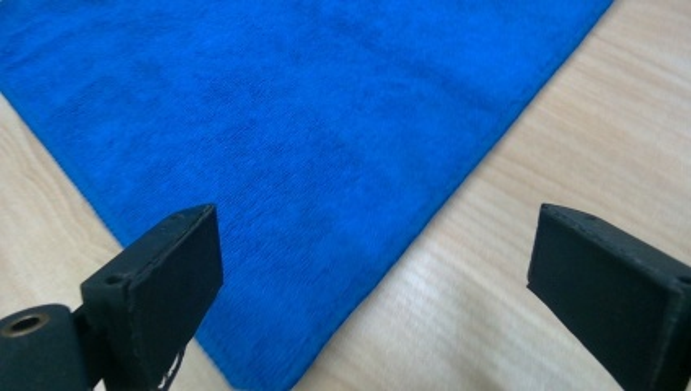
Input: In terms of distance from the camera, does the cloth at <269, 147> exceed the spot at <43, 35>?
Output: no
Input: What's the camera depth reading for the spot at <261, 196> (mm)?
Output: 151
Input: Any idea how far the spot at <510, 245> is from the cloth at <269, 147> (mm)?
Output: 110
Input: Using depth, how far is the spot at <261, 196> from the spot at <77, 168> (mm)?
Output: 91
Input: is the spot at <510, 245> more distant from the lens than the spot at <595, 88>
Output: no
Input: What's the distance between the spot at <367, 57> and the spot at <43, 35> (mm)?
Output: 194
Input: Looking at this photo, what's the depth of the spot at <367, 57> (mm)?
Output: 183
Input: Can you tell how far the spot at <77, 168> is from the camera (mm)?
Output: 164
